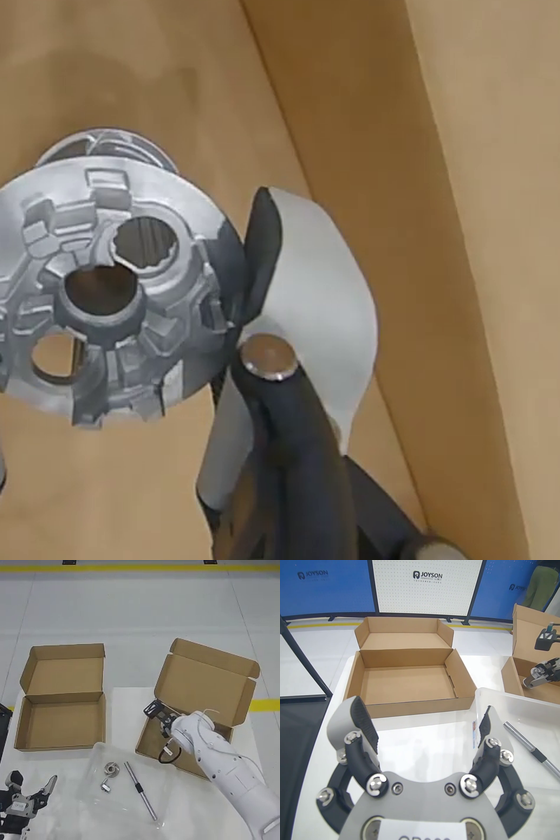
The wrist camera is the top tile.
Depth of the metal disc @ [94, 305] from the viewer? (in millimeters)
111 mm
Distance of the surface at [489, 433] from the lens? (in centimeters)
19.0 cm
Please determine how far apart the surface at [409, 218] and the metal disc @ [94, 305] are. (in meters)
0.085 m
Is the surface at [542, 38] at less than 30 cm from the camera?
yes
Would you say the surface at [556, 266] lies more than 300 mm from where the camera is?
no
